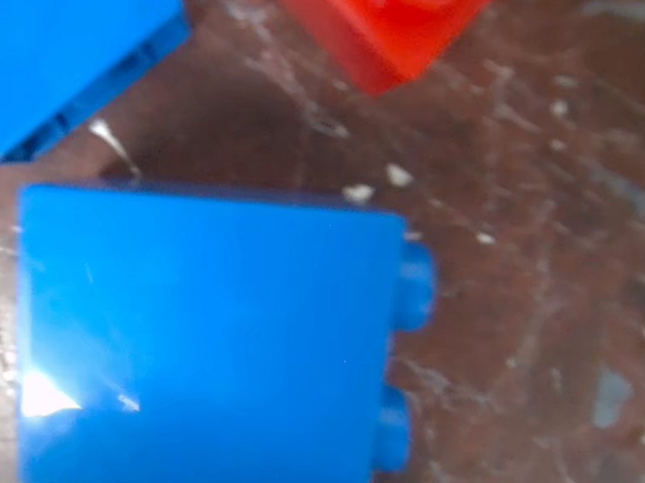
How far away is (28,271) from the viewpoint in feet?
0.172

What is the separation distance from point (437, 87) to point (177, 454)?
0.061m

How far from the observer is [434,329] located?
0.094 metres

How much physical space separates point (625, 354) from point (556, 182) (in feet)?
0.091

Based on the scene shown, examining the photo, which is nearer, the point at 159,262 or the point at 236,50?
the point at 159,262

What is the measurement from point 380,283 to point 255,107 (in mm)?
38

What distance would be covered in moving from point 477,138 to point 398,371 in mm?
35

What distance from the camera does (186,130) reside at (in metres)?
0.083

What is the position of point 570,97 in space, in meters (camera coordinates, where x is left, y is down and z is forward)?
(-0.033, -0.019, 0.092)

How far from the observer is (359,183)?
89 mm

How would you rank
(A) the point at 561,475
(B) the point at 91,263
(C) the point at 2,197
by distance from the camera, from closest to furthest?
(B) the point at 91,263 → (C) the point at 2,197 → (A) the point at 561,475

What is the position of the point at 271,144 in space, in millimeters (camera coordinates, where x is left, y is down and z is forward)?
(8, -14, 86)

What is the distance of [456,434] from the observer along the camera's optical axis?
0.097 metres

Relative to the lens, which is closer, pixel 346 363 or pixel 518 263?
pixel 346 363

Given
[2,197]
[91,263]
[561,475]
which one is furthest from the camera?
[561,475]

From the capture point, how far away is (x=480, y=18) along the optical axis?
3.46 inches

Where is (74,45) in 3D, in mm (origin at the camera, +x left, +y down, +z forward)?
(31, -23, 66)

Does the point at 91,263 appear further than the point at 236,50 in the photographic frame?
No

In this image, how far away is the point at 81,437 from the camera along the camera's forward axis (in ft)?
0.182

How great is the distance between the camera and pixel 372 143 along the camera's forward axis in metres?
0.088

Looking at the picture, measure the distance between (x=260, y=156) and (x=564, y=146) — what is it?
44 mm

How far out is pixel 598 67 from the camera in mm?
92

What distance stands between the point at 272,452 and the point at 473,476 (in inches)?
2.02
